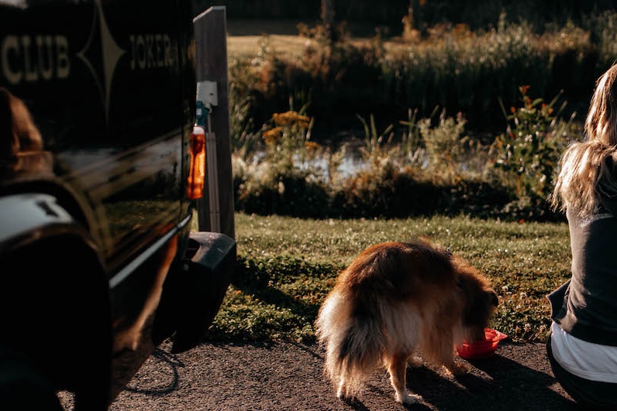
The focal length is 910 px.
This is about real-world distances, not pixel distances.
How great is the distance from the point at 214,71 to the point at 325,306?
2.29 m

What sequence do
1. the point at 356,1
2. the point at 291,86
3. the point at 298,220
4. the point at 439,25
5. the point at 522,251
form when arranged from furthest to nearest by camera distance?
the point at 356,1 → the point at 439,25 → the point at 291,86 → the point at 298,220 → the point at 522,251

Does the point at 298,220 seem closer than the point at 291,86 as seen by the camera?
Yes

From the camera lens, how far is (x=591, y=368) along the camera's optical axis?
400 centimetres

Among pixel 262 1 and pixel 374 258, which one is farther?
pixel 262 1

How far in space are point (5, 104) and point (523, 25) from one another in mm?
19931

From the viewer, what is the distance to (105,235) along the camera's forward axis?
2735 millimetres

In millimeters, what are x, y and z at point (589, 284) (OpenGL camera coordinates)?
(1264, -359, -4009)

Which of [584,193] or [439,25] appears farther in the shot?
[439,25]

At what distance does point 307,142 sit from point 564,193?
8.87 m

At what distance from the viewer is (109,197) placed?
2781 millimetres

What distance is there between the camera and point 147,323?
10.6 feet

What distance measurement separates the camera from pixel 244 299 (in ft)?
19.9

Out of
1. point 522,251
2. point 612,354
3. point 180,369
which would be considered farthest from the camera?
point 522,251

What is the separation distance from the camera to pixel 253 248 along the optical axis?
7.48 metres

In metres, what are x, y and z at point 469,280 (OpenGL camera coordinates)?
(0.81, -0.38, -4.55)

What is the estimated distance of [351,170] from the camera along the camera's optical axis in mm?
12598

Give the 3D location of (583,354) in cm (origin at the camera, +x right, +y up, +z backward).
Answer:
(123, -67, -400)

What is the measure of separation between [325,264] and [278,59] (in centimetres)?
1327

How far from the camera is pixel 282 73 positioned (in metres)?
19.4

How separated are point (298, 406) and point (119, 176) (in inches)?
76.6

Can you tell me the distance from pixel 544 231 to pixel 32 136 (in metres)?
6.94

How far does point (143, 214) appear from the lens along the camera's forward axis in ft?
10.2
